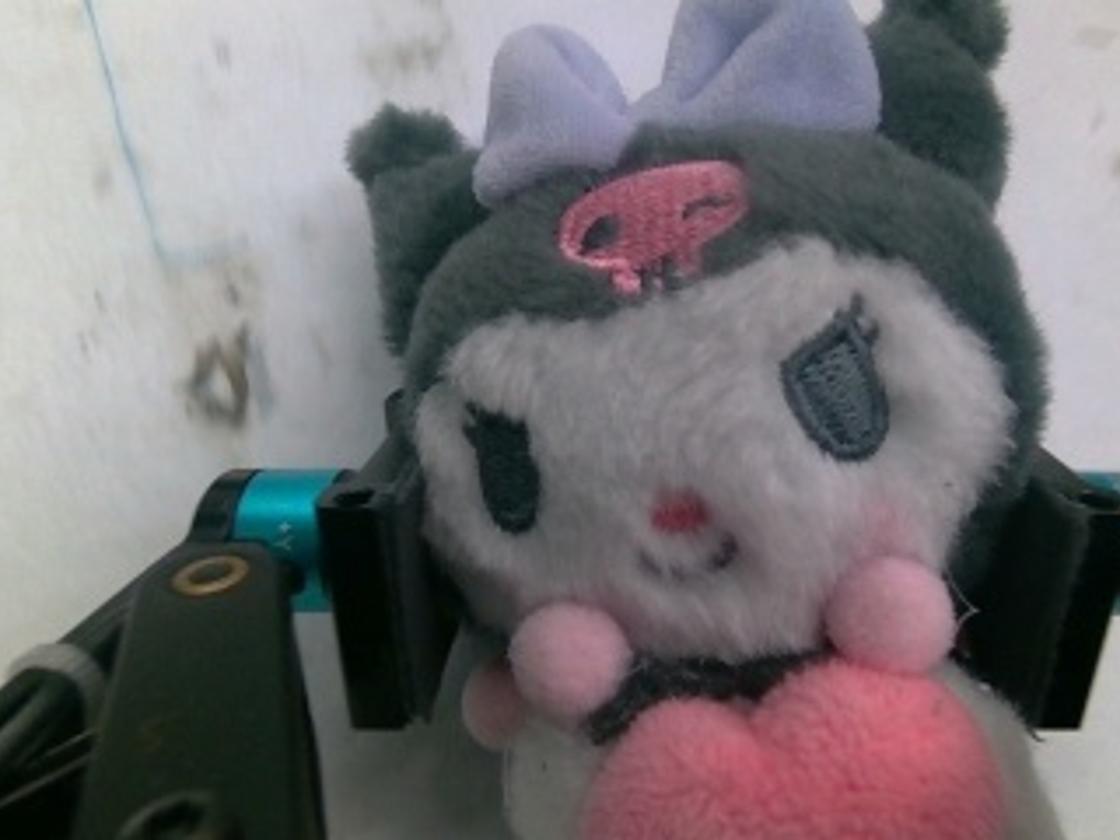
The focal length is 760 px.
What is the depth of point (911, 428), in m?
0.070
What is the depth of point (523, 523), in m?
0.074
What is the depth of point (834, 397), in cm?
6.9
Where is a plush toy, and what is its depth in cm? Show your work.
Location: (712, 334)
Edge pixels: (426, 470), (1045, 397)
Size in pixels = √((1045 − 426)² + (470 − 397)²) = 623 px
True size ≈ 6.2 cm
Distance = focal length × true size ÷ size in pixels = 760 × 6.2 ÷ 623 = 7.6 cm
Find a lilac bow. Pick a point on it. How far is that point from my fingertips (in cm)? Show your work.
Where the fingertips would meet: at (688, 470), depth ≈ 11.4 cm
Lilac bow: at (768, 61), depth ≈ 7.9 cm
Ahead = object depth − fingertip depth = 7.9 − 11.4 = -3.5 cm
Right of the fingertips ≈ 0.6 cm
Down from the fingertips ≈ -4.5 cm
Distance = √(ahead² + right² + down²) = √((-3.5)² + 0.6² + (-4.5)²) = 5.7 cm
